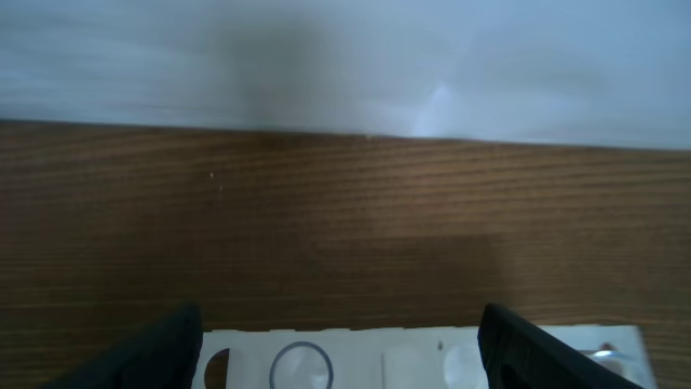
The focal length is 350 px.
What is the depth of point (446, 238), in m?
0.25
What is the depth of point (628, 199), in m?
0.28
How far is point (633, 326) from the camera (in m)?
0.24
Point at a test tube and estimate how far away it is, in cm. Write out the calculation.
Position in the image: (300, 365)
Edges: (272, 365), (332, 365)
Apparent span = 332 - 272 = 60 px
Real span ≈ 3.4 cm
Distance = focal length · real span / apparent span = 350 · 3.4 / 60 = 19.8 cm
